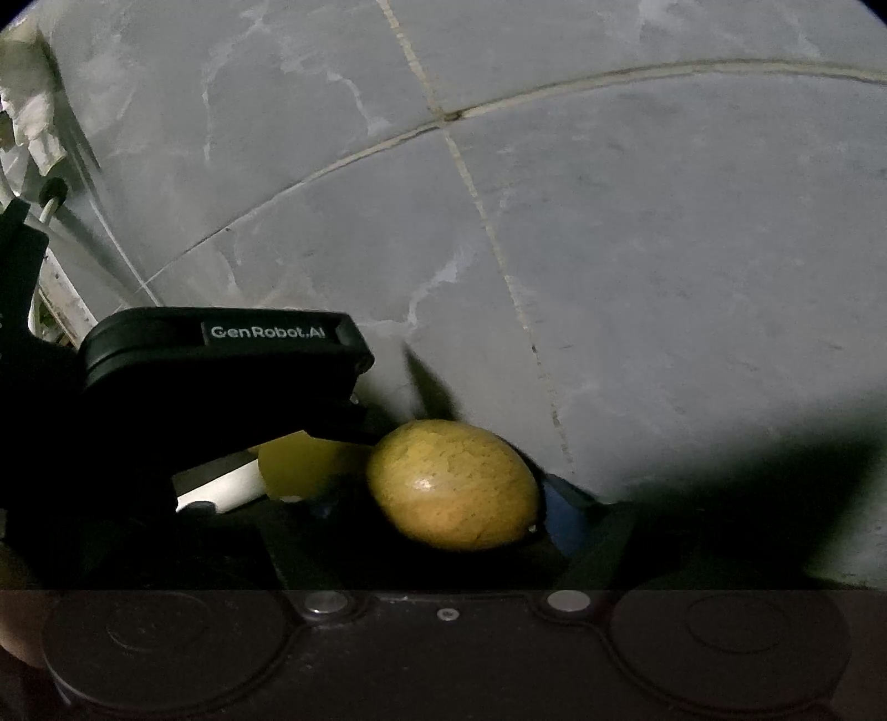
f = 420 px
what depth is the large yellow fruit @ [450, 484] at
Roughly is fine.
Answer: about 12 cm
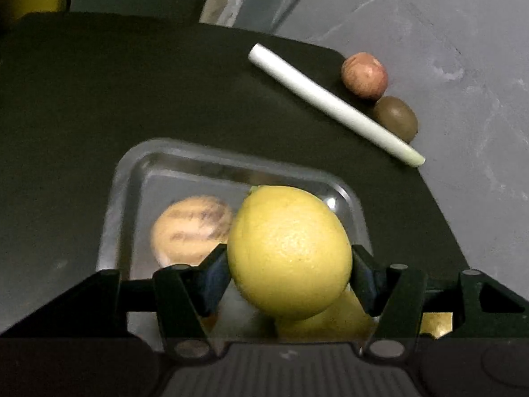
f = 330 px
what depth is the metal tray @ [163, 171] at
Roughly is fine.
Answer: about 24 cm
